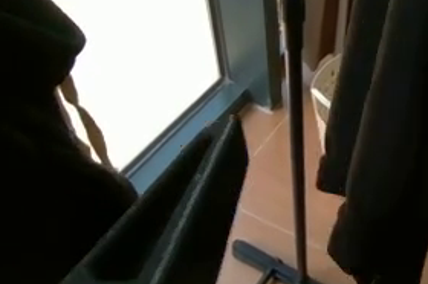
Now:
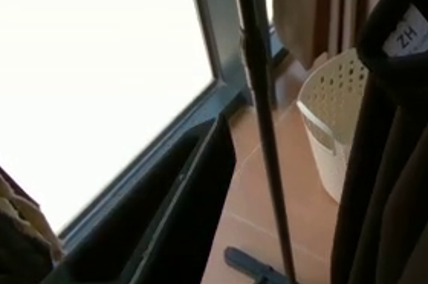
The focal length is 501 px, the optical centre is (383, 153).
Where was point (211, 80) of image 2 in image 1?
[217, 77]
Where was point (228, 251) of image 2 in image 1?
[236, 243]
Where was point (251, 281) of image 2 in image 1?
[260, 274]
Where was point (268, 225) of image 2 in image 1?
[276, 218]
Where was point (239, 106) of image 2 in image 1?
[244, 103]
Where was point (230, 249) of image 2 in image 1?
[237, 242]
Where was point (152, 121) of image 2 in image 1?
[158, 115]
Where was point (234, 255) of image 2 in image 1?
[242, 247]
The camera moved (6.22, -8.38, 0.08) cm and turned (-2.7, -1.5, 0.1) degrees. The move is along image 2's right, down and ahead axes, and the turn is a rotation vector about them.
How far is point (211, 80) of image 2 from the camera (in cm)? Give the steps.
In image 1: (217, 77)
Lens distortion: small
Corrected for the turn = (217, 77) rotated by (2.7, 1.5, -0.1) degrees = (230, 54)
Parallax in y = 54 - 80 = -26 px
Pixels from centre = 54 - 153 = -99 px
Depth = (focal length * move down - pixels from centre * move ahead) / parallax = (501 * (-8.38) - (-99) * 0.08) / (-26) = (-4198.38 - (-7.92)) / (-26) = -4190.46 / (-26) = 161.2 cm
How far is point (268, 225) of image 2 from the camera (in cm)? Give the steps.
In image 1: (276, 218)
Lens distortion: small
Corrected for the turn = (276, 218) rotated by (2.7, 1.5, -0.1) degrees = (290, 194)
Parallax in y = 194 - 225 = -31 px
Pixels from centre = 194 - 153 = 41 px
Depth = (focal length * move down - pixels from centre * move ahead) / parallax = (501 * (-8.38) - 41 * 0.08) / (-31) = (-4198.38 - 3.28) / (-31) = -4201.66 / (-31) = 135.5 cm
